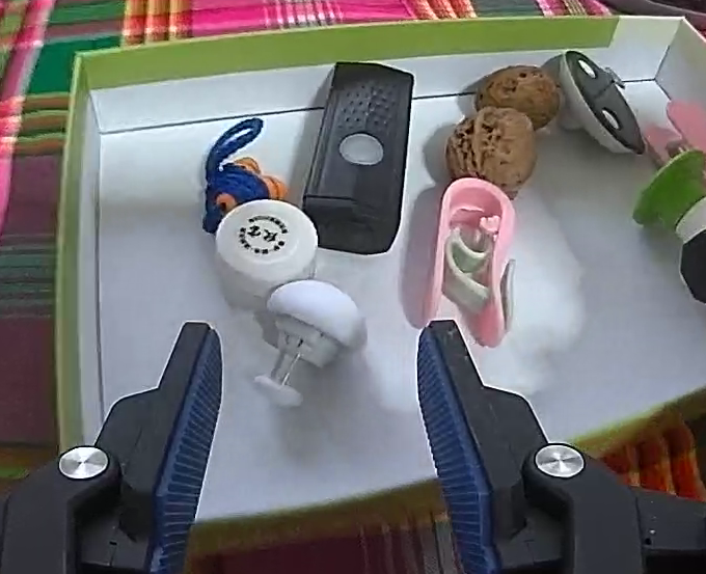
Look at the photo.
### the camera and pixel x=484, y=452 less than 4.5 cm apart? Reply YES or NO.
NO.

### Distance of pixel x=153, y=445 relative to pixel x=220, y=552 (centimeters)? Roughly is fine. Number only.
7

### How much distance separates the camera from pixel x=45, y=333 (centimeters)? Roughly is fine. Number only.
16

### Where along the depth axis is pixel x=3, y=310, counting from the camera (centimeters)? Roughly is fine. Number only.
17

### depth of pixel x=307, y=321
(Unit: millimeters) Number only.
153

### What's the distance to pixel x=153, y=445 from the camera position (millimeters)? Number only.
86

